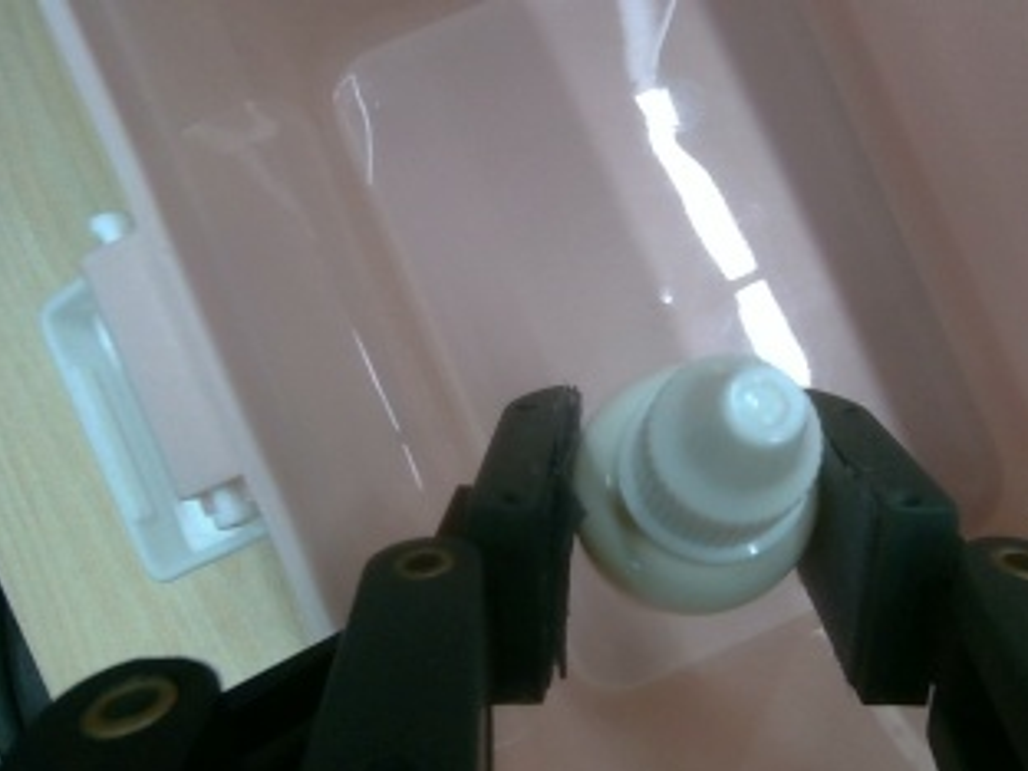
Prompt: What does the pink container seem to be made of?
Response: Shiny plastic

Prompt: Tell me the distance from the viewpoint to the small white bottle at (706, 485).
Response: 7.5 centimetres

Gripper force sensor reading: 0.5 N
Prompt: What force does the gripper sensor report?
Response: The gripper sensor reports a force of 0.5 N.

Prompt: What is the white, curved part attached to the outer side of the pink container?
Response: A handle or latch

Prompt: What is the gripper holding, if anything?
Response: A small white bottle

Prompt: width check, the small white bottle at (706, 485) vs 6 centimetres: is it wider
Response: No

